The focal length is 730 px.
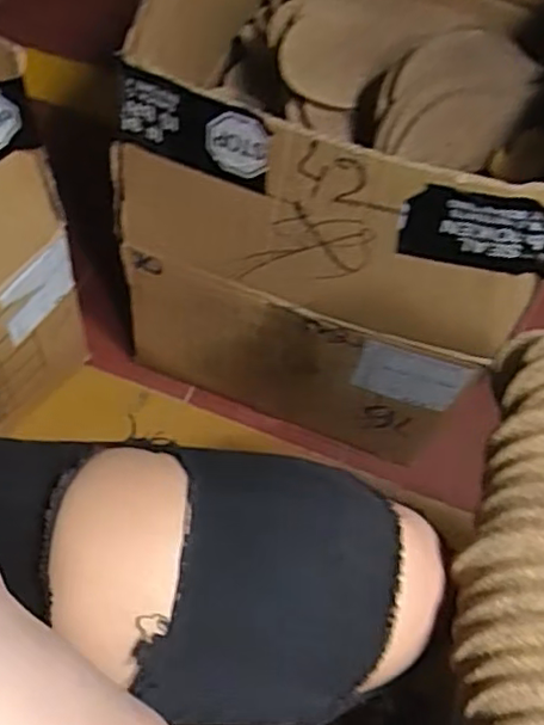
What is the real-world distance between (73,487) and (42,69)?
1.004m

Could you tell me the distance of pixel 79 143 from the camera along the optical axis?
117.5 centimetres

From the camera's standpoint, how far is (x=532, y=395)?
1.184ft

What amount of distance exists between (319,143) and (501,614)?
0.360m

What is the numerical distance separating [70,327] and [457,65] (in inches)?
19.07

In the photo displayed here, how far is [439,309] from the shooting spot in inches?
25.13

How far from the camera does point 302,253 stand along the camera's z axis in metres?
0.634

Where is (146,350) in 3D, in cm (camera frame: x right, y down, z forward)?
(-15.1, -1.2, 86.1)

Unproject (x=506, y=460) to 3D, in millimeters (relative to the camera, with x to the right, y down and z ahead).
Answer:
(103, 45, 336)

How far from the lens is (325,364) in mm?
755

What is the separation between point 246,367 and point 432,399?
20.4 cm

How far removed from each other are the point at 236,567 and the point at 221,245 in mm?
407

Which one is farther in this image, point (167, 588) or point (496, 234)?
point (496, 234)

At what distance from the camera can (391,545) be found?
0.310 m

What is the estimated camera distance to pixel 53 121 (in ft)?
3.786

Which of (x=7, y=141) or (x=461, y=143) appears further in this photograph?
(x=461, y=143)

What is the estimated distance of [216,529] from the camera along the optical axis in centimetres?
30.5

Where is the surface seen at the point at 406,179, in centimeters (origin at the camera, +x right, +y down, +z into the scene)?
(9.1, -12.4, 54.2)

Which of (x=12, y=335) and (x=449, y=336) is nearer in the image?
(x=449, y=336)

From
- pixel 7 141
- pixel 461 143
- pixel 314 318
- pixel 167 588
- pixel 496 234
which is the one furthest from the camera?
pixel 461 143

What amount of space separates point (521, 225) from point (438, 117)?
9.27 inches

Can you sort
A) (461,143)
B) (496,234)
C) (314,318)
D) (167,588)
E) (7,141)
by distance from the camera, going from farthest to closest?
1. (461,143)
2. (314,318)
3. (7,141)
4. (496,234)
5. (167,588)

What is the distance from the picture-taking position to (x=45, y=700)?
0.484ft
